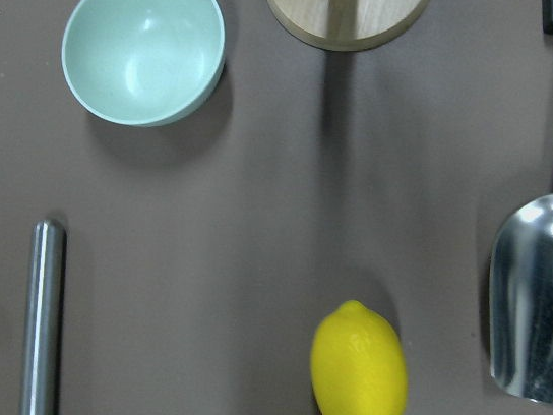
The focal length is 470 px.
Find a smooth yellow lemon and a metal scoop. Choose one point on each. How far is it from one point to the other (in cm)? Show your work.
Smooth yellow lemon: pixel (358, 358), depth: about 29.6 cm
Metal scoop: pixel (545, 268), depth: about 32.3 cm
Difference across the image: about 14.3 cm
Depth difference = 32.3 - 29.6 = 2.7 cm
Total distance = sqrt(difference across the image^2 + depth difference^2) = sqrt(14.3^2 + 2.7^2) = 14.6 cm
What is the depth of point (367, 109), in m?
0.392
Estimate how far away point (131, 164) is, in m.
0.412
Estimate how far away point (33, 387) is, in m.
0.364
